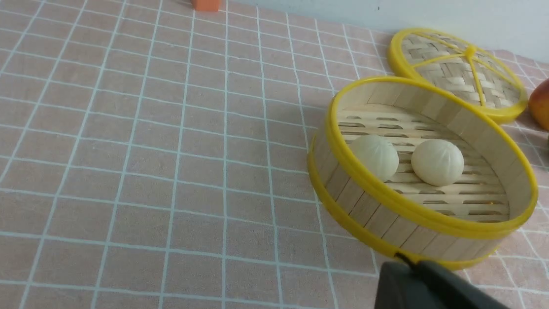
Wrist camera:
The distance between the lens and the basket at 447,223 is 38.1 cm.
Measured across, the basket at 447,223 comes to 19.6 cm.
